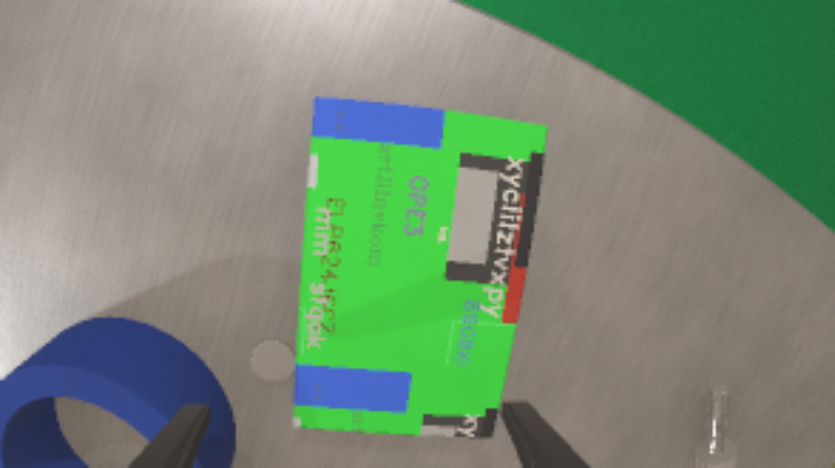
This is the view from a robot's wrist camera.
### What side-to-side motion aligns the claw with the box at 413,268? Use cm.
right: 1.9

### What advance is still needed to bring the fingertips level with the coin? Use cm. Number only.
4.9

### Quick one: fingertip distance to the roll of tape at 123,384? Use cm. Number only.
7.5

### What's the move from fingertips to pixel 484,421, per gripper axis? Use cm.
right: 4.9; down: 2.4; forward: 3.0

### Which side would I find the coin on relative to my fingers, left or right?
left

